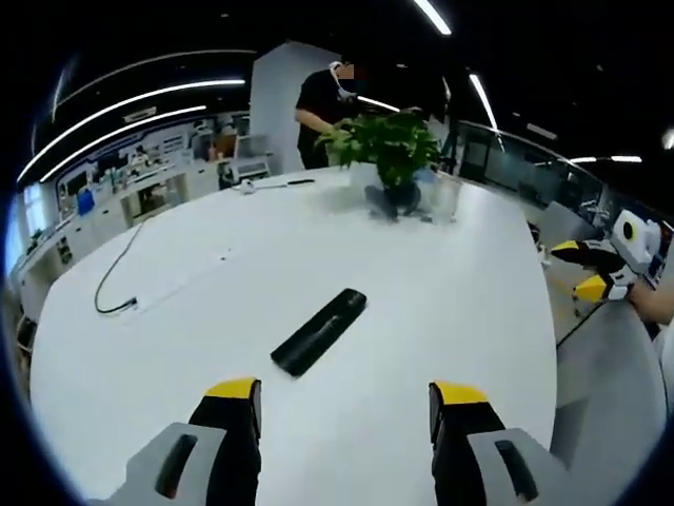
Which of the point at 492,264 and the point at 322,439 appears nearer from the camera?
the point at 322,439

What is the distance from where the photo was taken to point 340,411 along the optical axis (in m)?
0.188

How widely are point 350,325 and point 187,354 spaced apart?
21.9 centimetres

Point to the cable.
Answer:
(98, 294)

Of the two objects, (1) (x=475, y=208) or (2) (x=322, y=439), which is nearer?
(2) (x=322, y=439)

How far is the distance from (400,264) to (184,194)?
255.1cm

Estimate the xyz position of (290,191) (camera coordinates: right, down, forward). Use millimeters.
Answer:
(-217, -300, 760)

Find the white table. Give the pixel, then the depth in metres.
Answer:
(443,285), 0.362 metres

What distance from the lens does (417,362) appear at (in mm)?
240

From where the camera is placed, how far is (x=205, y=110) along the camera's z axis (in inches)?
124.06

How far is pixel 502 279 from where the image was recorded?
387mm

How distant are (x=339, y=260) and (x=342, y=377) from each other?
0.739ft

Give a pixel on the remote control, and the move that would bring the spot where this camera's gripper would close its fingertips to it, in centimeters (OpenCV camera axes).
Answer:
(319,329), offset (-3.3, 1.7, 13.4)

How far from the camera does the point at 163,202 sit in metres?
2.247

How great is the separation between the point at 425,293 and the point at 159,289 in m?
0.474

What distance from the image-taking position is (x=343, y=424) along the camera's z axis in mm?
178

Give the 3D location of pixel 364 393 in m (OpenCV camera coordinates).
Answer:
(0.016, 0.125, 0.206)

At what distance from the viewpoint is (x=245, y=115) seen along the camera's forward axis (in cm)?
380.6

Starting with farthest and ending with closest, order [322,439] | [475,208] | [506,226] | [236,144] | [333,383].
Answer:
[236,144]
[475,208]
[506,226]
[333,383]
[322,439]

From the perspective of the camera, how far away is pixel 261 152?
2.173 meters
